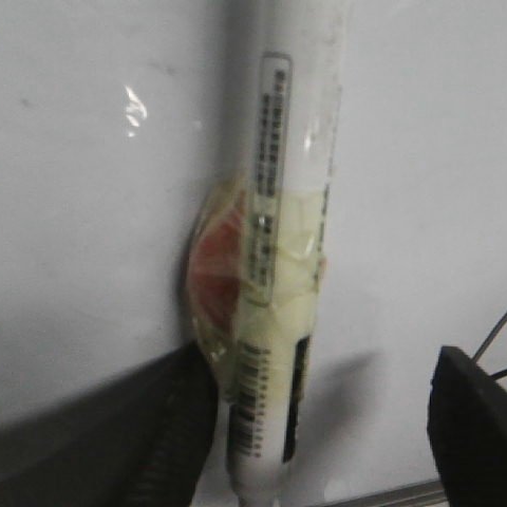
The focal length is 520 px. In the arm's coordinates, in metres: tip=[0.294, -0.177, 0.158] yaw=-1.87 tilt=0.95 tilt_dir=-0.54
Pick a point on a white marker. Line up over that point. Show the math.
White marker: at (287, 211)
Going straight down, the gripper lands at: (314, 386)
Error right in the image ~ -0.022 m
Error up in the image ~ 0.014 m
Image right, in the arm's axes = (cos(yaw), sin(yaw)) = (cos(-1.87), sin(-1.87)) = (-0.295, -0.956)
Image up, in the arm's axes = (-sin(yaw), cos(yaw)) = (0.956, -0.295)
Move = error right * image right + error up * image up = -0.022 * (-0.295, -0.956) + 0.014 * (0.956, -0.295) = (0.020, 0.017) m
New position = tip + move = (0.294, -0.177) + (0.020, 0.017) = (0.314, -0.160) m
Distance to move = sqrt(0.020**2 + 0.017**2) = 0.026 m
Already lined up (within 0.02 m)? 0.026 >= 0.02, so no
